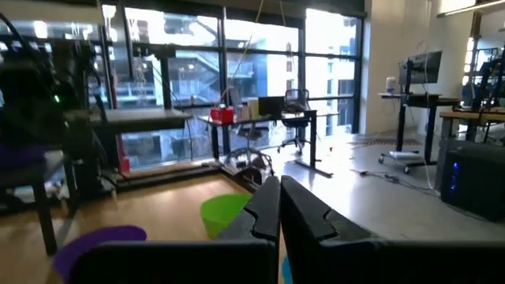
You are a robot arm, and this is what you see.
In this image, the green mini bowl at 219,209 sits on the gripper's left.
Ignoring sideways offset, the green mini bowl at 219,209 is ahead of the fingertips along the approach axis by 349 mm.
